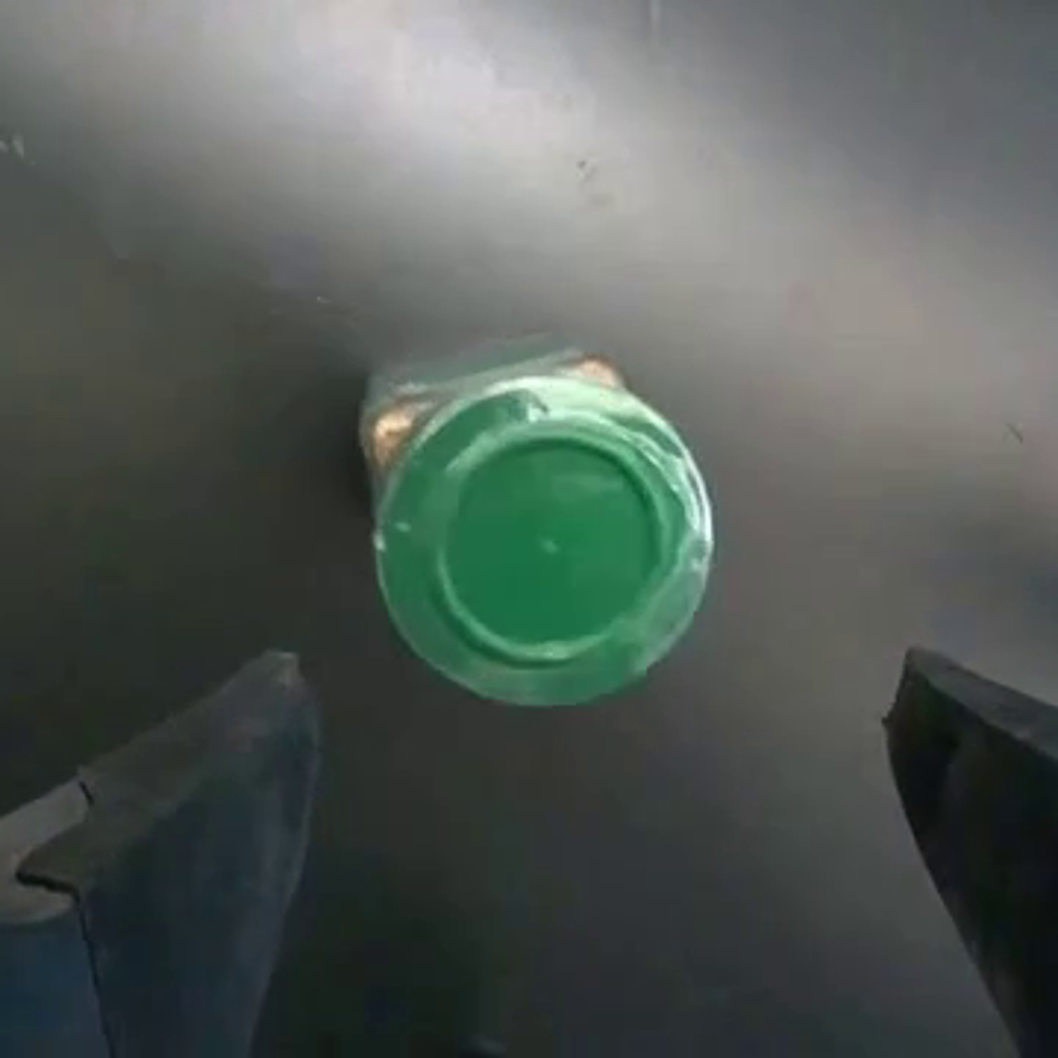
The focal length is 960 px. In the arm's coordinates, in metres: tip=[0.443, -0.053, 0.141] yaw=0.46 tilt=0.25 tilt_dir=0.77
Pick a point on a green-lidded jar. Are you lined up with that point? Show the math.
Green-lidded jar: pixel (536, 542)
Going straight down, the gripper lands at: (559, 649)
Offset right in the image: about -0.003 m
Offset up in the image: about 0.015 m
Image right, in the arm's axes = (cos(yaw), sin(yaw)) = (cos(0.46), sin(0.46)) = (0.896, 0.444)
Image up, in the arm's axes = (-sin(yaw), cos(yaw)) = (-0.444, 0.896)
Move = offset right * image right + offset up * image up = -0.003 * (0.896, 0.444) + 0.015 * (-0.444, 0.896) = (-0.009, 0.012) m
New position = tip + move = (0.443, -0.053) + (-0.009, 0.012) = (0.434, -0.041) m
Length of the move = sqrt((-0.009)^2 + 0.012^2) = 0.015 m
Lined up (within 0.02 m)? 0.015 < 0.02, so yes
